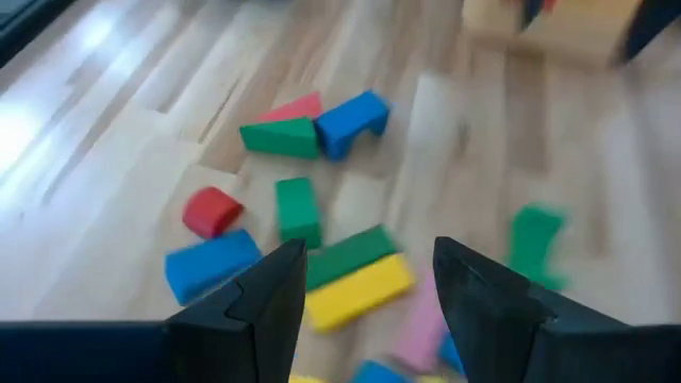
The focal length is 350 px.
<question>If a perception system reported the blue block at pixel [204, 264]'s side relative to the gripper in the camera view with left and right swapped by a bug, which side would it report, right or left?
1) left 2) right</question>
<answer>2</answer>
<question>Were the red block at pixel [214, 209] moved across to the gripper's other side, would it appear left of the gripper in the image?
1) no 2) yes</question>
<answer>1</answer>
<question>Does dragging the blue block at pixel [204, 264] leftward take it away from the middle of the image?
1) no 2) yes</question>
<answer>2</answer>
